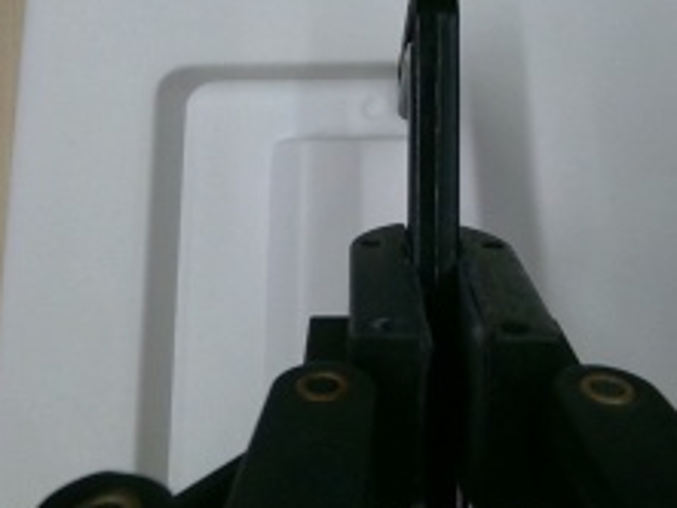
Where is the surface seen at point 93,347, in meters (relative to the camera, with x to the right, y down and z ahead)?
(-0.049, 0.018, 0.134)

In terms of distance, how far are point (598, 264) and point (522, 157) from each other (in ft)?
0.08

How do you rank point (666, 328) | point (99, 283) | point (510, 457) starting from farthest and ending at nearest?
point (99, 283), point (666, 328), point (510, 457)

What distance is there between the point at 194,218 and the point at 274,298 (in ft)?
0.08

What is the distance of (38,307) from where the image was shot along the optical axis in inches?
5.44

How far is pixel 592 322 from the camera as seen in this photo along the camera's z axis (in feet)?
0.39

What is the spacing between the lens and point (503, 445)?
0.07 meters

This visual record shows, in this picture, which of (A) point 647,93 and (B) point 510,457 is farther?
(A) point 647,93

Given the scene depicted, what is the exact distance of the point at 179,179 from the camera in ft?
0.46

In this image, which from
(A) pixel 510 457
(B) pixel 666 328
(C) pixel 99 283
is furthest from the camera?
(C) pixel 99 283

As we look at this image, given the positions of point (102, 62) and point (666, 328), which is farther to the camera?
point (102, 62)

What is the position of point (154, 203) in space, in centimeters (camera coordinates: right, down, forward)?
(-3.8, -1.0, 13.7)

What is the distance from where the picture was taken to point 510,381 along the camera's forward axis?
70 mm

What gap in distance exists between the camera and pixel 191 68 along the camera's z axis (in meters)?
0.14

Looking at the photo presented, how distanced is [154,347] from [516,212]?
0.248ft

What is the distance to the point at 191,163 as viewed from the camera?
0.461 ft

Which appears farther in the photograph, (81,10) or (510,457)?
(81,10)

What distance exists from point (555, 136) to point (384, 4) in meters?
0.04

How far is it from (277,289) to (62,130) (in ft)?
0.19

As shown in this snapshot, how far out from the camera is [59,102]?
143 mm

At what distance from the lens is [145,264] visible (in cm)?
13.5

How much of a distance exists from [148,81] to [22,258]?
0.04 metres

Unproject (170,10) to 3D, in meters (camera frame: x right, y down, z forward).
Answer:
(-0.036, -0.052, 0.140)
